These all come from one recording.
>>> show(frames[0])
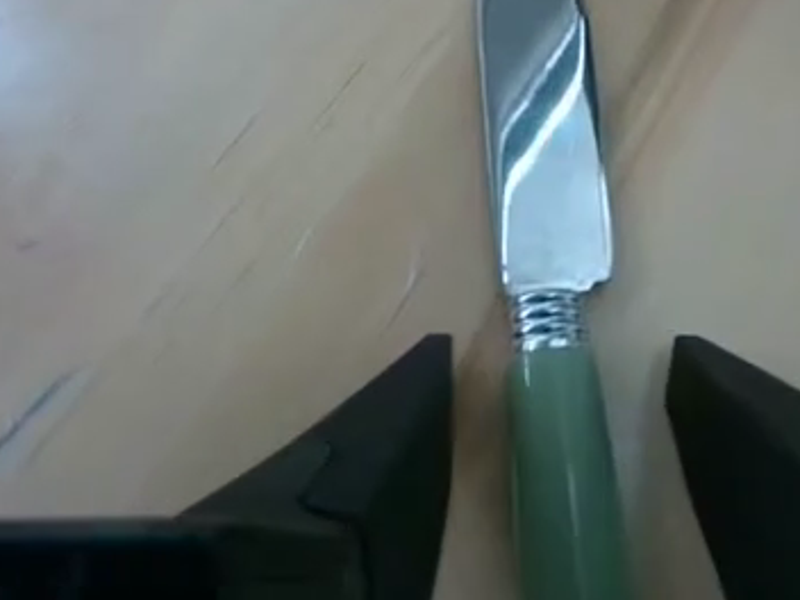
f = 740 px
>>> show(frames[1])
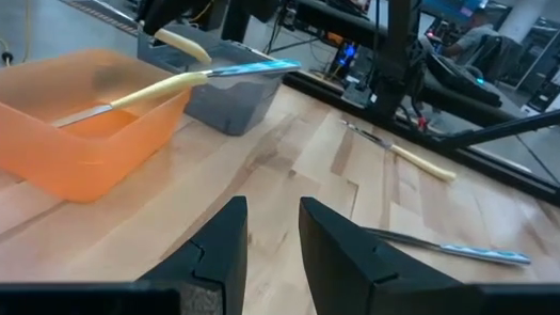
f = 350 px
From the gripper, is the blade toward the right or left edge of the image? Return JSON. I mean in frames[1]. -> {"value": "left"}
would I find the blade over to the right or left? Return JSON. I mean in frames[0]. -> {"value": "right"}
